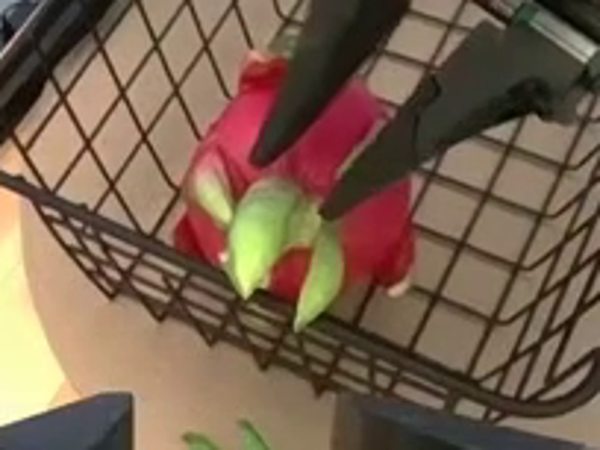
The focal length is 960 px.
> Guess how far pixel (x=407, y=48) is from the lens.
~49.6 centimetres
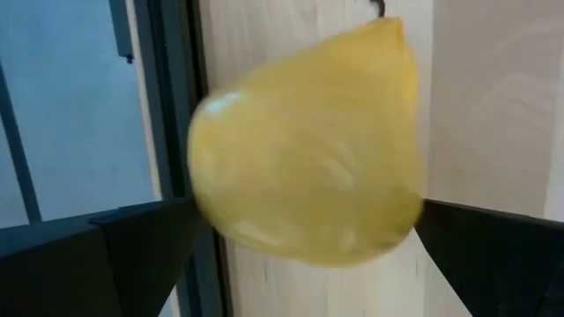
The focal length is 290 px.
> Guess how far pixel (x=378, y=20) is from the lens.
~10.5 centimetres
